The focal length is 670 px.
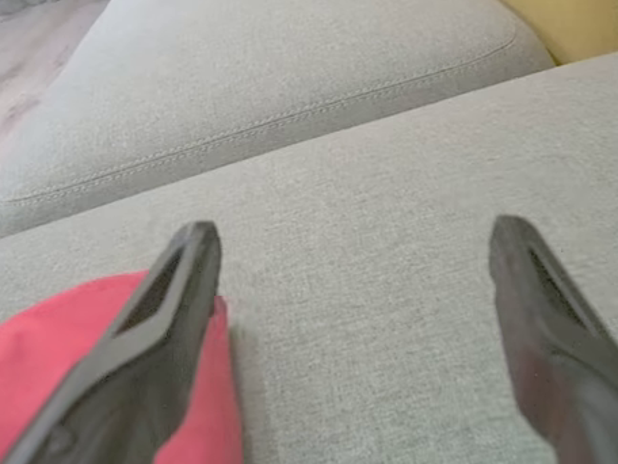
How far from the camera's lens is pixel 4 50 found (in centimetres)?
279.2

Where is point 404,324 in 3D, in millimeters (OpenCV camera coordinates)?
(37, 35, 256)

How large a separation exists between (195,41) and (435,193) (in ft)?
1.53

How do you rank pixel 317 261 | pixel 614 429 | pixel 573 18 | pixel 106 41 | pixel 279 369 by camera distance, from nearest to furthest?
pixel 614 429, pixel 279 369, pixel 317 261, pixel 573 18, pixel 106 41

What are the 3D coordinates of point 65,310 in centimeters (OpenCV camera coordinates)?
(-8.5, 2.7, 24.0)

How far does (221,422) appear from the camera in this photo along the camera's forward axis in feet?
0.70

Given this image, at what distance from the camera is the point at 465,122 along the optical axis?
1.290 feet

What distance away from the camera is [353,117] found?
0.58m

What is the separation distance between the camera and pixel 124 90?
2.194 feet

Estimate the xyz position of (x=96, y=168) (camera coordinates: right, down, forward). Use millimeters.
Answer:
(-186, -56, 595)

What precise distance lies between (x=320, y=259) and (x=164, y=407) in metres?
0.22

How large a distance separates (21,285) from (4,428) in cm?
17.7

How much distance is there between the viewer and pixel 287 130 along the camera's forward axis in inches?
22.76

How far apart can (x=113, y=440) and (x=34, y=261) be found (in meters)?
0.35

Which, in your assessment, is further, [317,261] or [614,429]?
[317,261]

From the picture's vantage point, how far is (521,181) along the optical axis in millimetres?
319

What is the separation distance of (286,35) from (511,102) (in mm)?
315

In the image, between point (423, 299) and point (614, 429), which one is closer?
point (614, 429)

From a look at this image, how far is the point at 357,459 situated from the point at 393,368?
0.04m

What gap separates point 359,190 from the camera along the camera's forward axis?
0.35 m

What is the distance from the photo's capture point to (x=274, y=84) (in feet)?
1.97

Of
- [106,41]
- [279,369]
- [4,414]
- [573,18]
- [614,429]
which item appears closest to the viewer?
[614,429]

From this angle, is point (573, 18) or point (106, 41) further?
point (106, 41)
